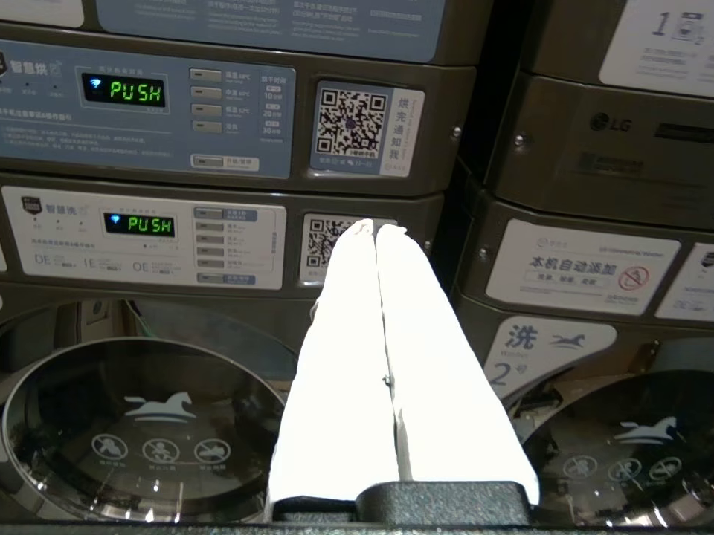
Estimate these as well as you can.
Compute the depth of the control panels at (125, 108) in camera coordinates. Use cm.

42.8

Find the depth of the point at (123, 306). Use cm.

55.9

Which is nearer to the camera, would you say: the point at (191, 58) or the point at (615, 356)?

point at (191, 58)

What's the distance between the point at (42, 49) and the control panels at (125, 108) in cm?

7.8

